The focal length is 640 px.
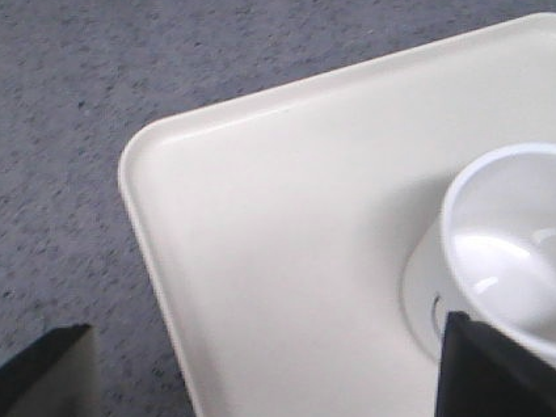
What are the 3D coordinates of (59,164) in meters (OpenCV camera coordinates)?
(-0.121, -0.024, 0.355)

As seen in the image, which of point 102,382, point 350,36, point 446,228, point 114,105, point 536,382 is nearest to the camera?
point 536,382

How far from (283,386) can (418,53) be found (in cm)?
21.0

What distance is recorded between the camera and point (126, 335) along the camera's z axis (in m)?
0.318

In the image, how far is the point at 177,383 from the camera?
31.0 centimetres

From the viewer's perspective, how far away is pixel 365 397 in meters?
0.312

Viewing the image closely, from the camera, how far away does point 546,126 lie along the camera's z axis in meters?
0.384

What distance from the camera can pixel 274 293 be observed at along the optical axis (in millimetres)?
331

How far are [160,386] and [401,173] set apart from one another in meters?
0.174

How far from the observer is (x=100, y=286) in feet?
1.075

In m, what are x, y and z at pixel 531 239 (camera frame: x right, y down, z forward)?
(0.133, 0.016, 0.341)

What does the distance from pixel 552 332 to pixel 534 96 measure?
0.484 ft

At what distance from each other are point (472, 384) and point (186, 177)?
0.888 ft

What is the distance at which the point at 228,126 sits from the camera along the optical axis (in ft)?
1.209

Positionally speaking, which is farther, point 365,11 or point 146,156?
point 365,11

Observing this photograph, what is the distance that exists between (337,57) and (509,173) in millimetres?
153

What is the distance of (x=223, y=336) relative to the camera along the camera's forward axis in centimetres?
32.0

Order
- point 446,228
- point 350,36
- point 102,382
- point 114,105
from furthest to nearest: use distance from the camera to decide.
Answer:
point 350,36
point 114,105
point 102,382
point 446,228

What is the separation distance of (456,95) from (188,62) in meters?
0.163

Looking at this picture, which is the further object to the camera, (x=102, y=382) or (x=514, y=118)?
(x=514, y=118)

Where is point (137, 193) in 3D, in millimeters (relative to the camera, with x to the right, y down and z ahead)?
(-76, -8, 344)

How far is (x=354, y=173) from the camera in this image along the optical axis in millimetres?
362

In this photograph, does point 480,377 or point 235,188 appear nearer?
point 480,377
